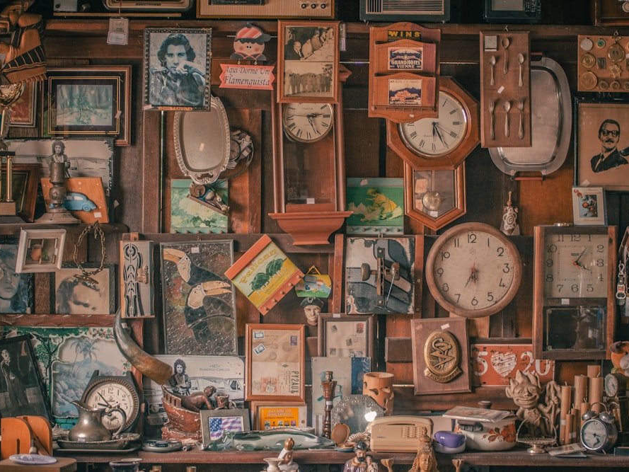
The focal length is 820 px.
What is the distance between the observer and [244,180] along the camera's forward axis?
4690 millimetres

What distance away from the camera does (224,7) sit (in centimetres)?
445

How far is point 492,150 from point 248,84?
1.43m

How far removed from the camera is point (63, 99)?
4.66 m

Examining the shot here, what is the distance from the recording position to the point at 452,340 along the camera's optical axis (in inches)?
183

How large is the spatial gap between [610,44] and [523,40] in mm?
536

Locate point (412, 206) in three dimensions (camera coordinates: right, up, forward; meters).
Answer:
(0.56, 0.16, 4.65)

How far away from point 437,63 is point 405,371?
1.74m

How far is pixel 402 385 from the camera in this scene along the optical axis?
4720 mm

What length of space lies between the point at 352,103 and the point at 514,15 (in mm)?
1002

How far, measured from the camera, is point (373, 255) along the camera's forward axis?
466 cm

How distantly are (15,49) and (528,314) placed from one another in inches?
126

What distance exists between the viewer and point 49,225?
445cm

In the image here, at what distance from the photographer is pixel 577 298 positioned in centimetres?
472

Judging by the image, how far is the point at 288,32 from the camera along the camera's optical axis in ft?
14.3

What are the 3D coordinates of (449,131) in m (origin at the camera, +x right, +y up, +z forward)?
(0.76, 0.59, 4.64)

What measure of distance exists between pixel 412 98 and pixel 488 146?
496mm

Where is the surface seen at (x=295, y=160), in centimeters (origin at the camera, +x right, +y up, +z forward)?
(-11, 42, 459)
